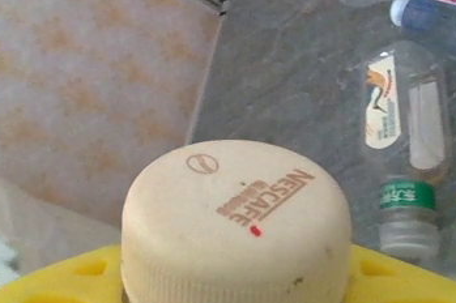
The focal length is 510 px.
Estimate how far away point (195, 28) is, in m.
0.88
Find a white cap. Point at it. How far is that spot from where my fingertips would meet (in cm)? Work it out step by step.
Where the fingertips would meet: at (241, 270), depth: about 9.3 cm
White cap: at (235, 238), depth: about 6.2 cm
Ahead = object depth - fingertip depth = 6.2 - 9.3 = -3.1 cm
Right of the fingertips: about -0.1 cm
Down from the fingertips: about -1.6 cm
Straight-line distance = sqrt(ahead^2 + right^2 + down^2) = sqrt((-3.1)^2 + (-0.1)^2 + (-1.6)^2) = 3.5 cm
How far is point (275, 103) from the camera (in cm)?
61.1
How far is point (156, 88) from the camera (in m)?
0.82
